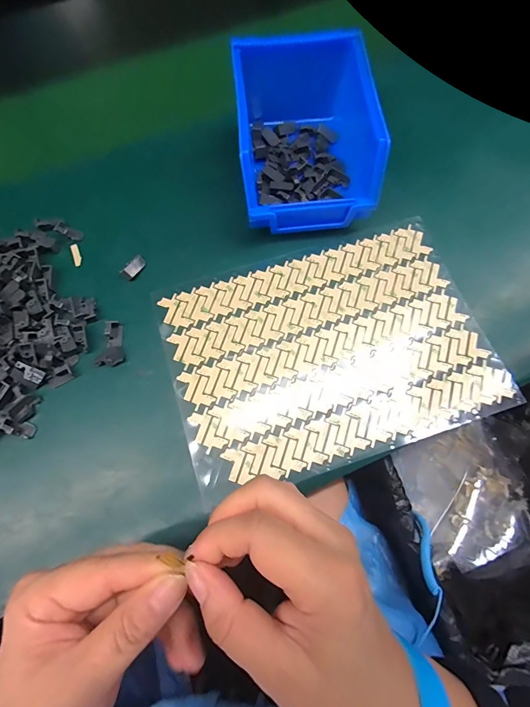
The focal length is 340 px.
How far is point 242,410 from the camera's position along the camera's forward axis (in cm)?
26.7

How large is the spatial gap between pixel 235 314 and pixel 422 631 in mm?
330

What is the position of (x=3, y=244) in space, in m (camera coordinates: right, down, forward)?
(-0.229, -0.095, 0.300)

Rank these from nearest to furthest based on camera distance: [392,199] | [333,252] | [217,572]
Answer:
[217,572] < [333,252] < [392,199]

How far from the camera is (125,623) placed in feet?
0.474

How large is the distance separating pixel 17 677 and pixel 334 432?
0.208 m

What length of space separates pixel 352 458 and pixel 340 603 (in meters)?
0.134

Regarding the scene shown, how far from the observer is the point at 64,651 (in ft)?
0.462

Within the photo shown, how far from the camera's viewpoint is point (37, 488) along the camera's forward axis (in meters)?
0.253

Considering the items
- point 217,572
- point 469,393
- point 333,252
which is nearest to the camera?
point 217,572

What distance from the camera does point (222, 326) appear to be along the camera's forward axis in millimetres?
287

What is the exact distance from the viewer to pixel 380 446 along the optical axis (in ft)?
0.835

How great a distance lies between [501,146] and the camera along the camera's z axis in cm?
45.8

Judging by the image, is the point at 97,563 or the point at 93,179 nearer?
the point at 97,563

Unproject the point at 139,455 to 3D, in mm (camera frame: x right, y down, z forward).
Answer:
(-96, 78, 262)

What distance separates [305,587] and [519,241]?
1.680 ft

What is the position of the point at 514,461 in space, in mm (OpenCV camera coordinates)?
(436, 189, 598)

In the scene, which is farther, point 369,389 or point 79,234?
point 79,234

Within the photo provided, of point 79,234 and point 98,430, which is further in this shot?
point 79,234

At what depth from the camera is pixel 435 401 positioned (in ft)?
0.858

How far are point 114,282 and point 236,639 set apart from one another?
0.877 ft

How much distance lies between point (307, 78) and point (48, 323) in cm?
30.6

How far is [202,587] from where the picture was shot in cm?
14.4
